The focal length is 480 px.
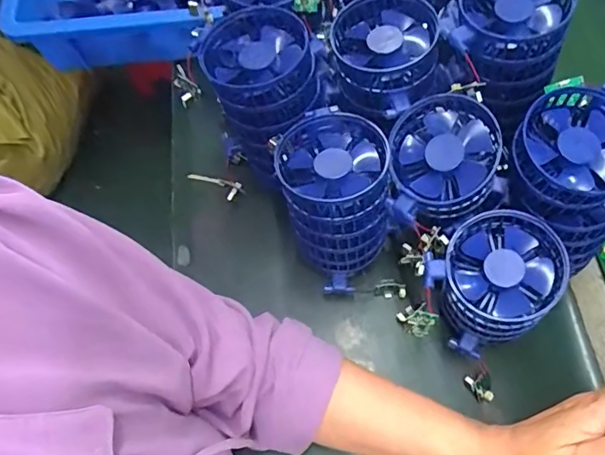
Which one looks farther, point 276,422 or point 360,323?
point 360,323

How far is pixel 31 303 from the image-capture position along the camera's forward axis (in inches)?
8.47

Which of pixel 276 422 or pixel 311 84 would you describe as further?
pixel 311 84

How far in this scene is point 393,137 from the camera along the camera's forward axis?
0.403m

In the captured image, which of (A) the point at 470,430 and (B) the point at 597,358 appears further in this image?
(B) the point at 597,358

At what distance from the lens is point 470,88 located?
385 millimetres

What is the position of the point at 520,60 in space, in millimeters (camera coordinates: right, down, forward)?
(175, -133, 370)

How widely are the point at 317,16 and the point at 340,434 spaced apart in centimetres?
36.0

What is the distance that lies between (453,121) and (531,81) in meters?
0.074

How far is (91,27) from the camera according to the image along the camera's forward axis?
1.809 ft

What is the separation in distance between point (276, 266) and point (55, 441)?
0.325m

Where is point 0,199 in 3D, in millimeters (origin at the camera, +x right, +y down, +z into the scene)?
(-124, -11, 215)

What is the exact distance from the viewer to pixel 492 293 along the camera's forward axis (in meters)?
0.359

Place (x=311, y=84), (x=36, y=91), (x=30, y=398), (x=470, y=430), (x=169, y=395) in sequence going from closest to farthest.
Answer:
(x=30, y=398)
(x=169, y=395)
(x=470, y=430)
(x=311, y=84)
(x=36, y=91)

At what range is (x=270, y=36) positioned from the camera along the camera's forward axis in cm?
42.1

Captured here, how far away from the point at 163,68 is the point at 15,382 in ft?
3.870

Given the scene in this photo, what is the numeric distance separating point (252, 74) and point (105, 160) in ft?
3.851

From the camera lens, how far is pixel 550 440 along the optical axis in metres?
0.291

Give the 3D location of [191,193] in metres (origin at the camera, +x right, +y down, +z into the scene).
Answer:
(-0.122, -0.037, 0.562)

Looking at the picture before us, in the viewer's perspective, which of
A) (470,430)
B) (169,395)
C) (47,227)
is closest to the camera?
(47,227)

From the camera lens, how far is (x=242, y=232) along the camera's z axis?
0.525 meters

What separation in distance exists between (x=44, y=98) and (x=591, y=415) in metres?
1.373

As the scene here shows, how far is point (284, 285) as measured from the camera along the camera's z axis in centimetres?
50.3
